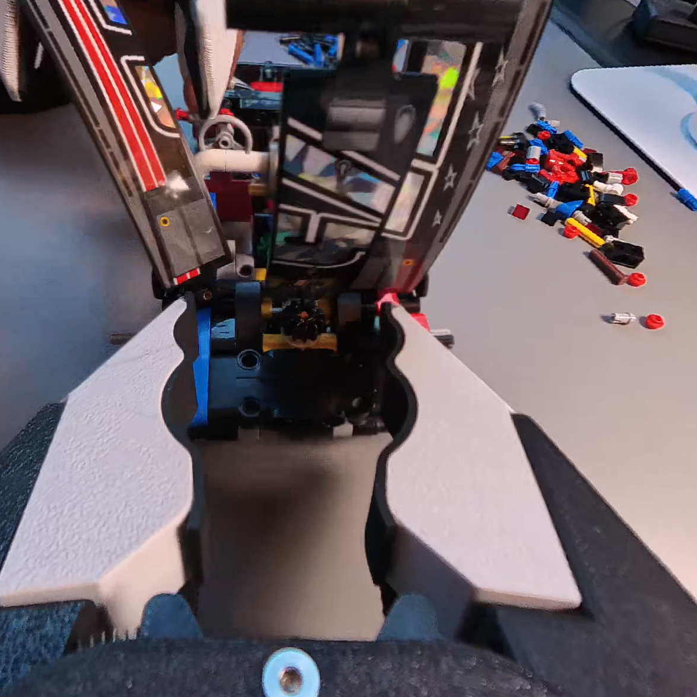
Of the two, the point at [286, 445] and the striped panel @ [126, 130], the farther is the point at [286, 445].
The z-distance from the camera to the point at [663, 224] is 30.6 centimetres.
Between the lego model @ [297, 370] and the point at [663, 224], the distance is 26.9 centimetres.
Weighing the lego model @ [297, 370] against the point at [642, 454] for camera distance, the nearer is the lego model @ [297, 370].
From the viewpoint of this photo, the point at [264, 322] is 14.3 centimetres away.
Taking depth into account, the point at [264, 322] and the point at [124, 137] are 6.3 centimetres apart.
